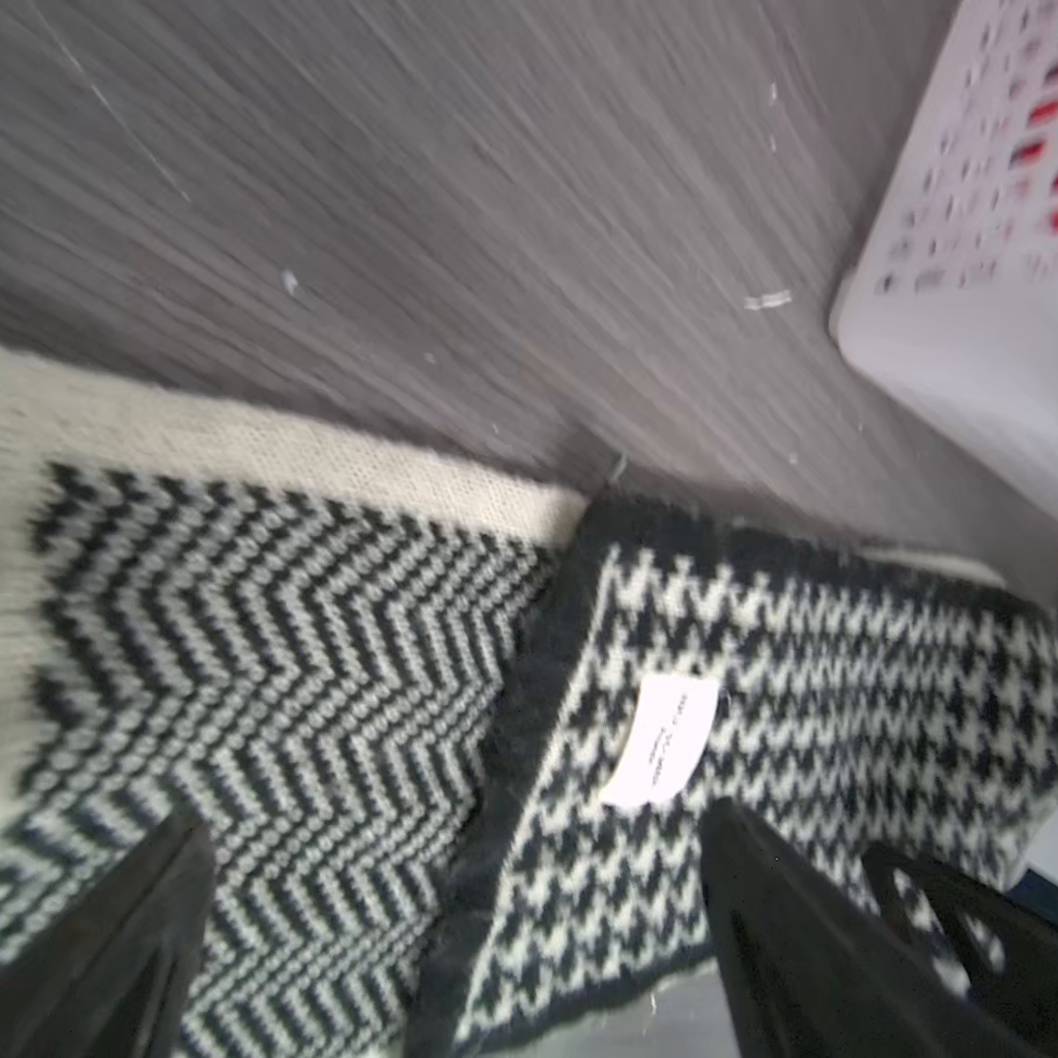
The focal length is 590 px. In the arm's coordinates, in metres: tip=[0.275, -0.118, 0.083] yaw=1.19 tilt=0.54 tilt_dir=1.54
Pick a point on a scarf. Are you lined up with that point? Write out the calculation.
Scarf: at (281, 658)
Spot straight below the gripper: (315, 659)
Offset right in the picture ≈ -0.009 m
Offset up in the picture ≈ 0.003 m
Picture right, in the arm's axes = (cos(yaw), sin(yaw)) = (cos(1.19), sin(1.19)) = (0.372, 0.928)
Picture up, in the arm's axes = (-sin(yaw), cos(yaw)) = (-0.928, 0.372)
Move = offset right · picture right + offset up · picture up = -0.009 · (0.372, 0.928) + 0.003 · (-0.928, 0.372) = (-0.006, -0.007) m
New position = tip + move = (0.275, -0.118) + (-0.006, -0.007) = (0.269, -0.125) m
Length of the move = √((-0.006)² + (-0.007)²) = 0.009 m
Lined up (within 0.02 m)? 0.009 < 0.02, so yes
